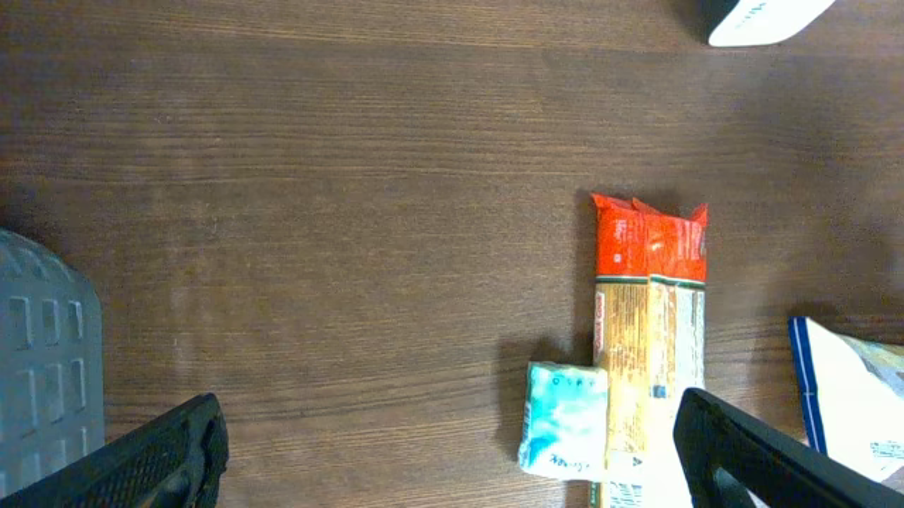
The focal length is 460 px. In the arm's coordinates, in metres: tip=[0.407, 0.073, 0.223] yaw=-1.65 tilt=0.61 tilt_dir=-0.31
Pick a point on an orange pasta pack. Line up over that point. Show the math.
Orange pasta pack: pixel (651, 242)
Going straight down, the gripper lands at: (398, 345)
Offset right in the picture ≈ 0.180 m
Offset up in the picture ≈ 0.076 m
Picture right, in the arm's axes = (cos(yaw), sin(yaw)) = (cos(-1.65), sin(-1.65)) = (-0.079, -0.997)
Picture up, in the arm's axes = (-sin(yaw), cos(yaw)) = (0.997, -0.079)
Move = offset right × picture right + offset up × picture up = 0.180 × (-0.079, -0.997) + 0.076 × (0.997, -0.079) = (0.062, -0.185) m
New position = tip + move = (0.407, 0.073) + (0.062, -0.185) = (0.469, -0.112) m
Length of the move = √(0.062² + (-0.185)²) = 0.195 m
Lined up before moving (within 0.02 m)? 0.195 ≥ 0.02, so no
